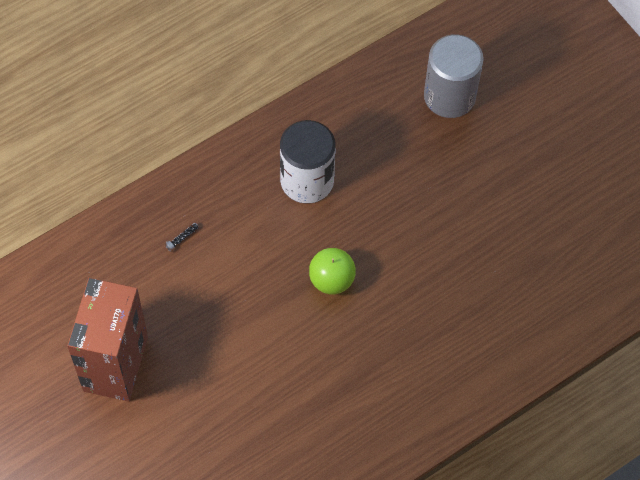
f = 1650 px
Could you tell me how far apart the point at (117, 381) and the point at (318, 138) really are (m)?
Between the point at (117, 381) and the point at (318, 138), the distance is 0.42 metres.

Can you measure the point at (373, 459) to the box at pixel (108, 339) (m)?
Going straight from the point at (373, 459) to the box at pixel (108, 339) covers 0.38 metres.

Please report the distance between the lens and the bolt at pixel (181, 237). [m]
The bolt at pixel (181, 237) sits 2.24 metres from the camera.

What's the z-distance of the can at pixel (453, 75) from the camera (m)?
In camera coordinates, the can at pixel (453, 75) has a depth of 2.23 metres.

